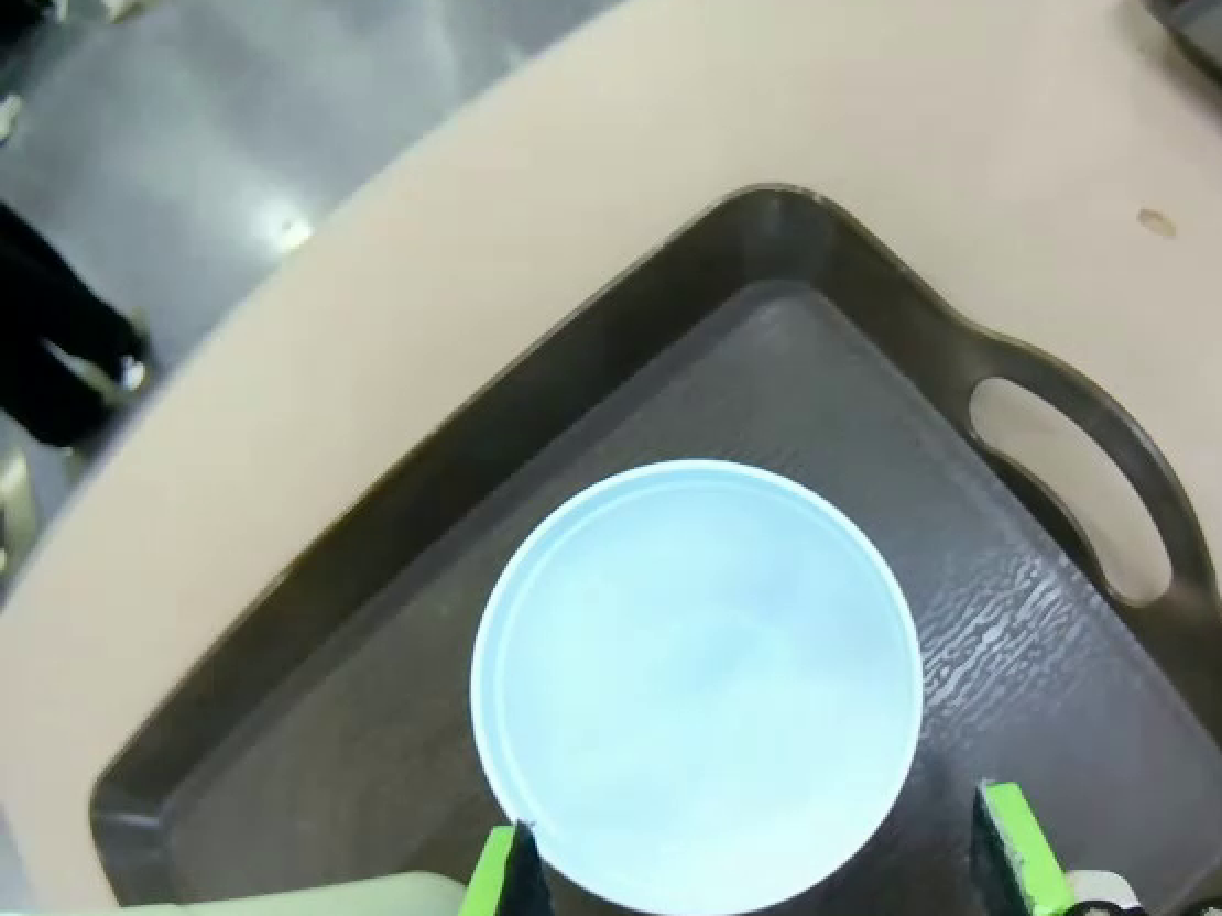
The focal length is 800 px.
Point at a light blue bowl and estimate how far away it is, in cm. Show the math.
Position in the image: (696, 661)
Endpoints: (551, 518), (845, 860)
Span in pixels = √((845 - 551)² + (860 - 518)²) = 451 px
Physical span ≈ 11.4 cm
Distance = focal length · physical span / span in pixels = 800 · 11.4 / 451 = 20.2 cm
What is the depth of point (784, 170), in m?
0.283
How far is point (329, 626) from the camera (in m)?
0.278
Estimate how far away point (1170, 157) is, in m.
0.254
